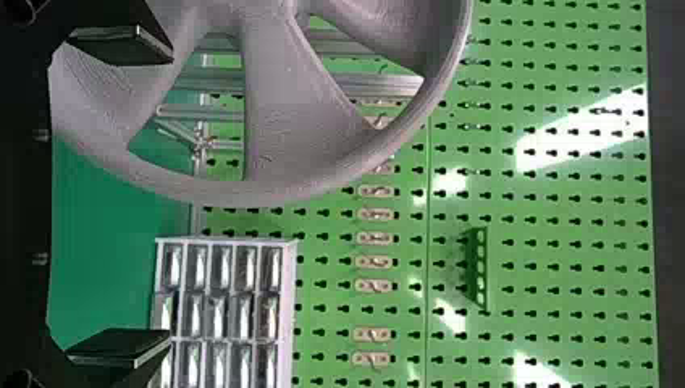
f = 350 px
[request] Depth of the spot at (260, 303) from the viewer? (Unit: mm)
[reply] Approx. 579 millimetres.
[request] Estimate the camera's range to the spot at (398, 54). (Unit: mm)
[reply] Approx. 246 millimetres.
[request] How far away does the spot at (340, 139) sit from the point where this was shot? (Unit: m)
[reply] Approx. 0.232 metres.
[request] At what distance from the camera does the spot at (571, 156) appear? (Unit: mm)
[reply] Approx. 771 millimetres.
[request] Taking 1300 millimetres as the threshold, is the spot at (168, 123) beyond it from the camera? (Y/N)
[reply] N.
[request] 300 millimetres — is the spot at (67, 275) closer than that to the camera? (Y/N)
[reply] N.
